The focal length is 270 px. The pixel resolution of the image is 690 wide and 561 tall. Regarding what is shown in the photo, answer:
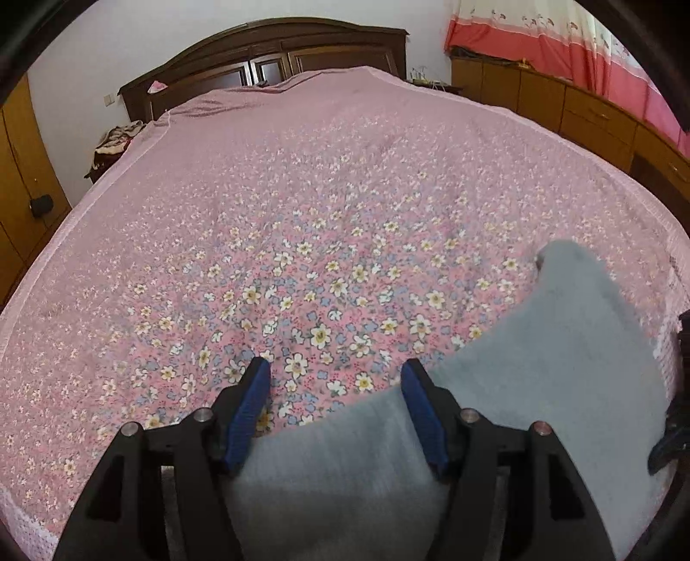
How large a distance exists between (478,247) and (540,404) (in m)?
0.128

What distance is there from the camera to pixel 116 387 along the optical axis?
131mm

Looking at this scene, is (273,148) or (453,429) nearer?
(453,429)

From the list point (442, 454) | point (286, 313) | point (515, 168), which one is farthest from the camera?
point (515, 168)

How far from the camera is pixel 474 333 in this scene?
0.140 meters

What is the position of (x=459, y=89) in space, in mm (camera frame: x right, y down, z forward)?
(1193, -1971, 1759)

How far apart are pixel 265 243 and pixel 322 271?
6.0cm

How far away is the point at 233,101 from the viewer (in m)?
1.096

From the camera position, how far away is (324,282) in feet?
0.573

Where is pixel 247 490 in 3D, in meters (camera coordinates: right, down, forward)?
(-0.040, 0.090, 0.094)

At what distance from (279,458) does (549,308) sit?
18.4 cm

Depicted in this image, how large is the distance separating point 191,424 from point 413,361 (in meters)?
0.094

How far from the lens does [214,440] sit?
7.2 centimetres

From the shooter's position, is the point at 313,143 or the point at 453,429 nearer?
the point at 453,429

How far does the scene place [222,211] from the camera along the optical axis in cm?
25.2

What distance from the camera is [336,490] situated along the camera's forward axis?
0.308 feet

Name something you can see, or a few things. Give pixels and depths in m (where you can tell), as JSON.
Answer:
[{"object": "pink floral bedspread", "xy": [302, 207], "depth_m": 0.237}, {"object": "grey pants", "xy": [540, 366], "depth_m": 0.113}, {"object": "dark wooden headboard", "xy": [268, 52]}]

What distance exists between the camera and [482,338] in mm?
134
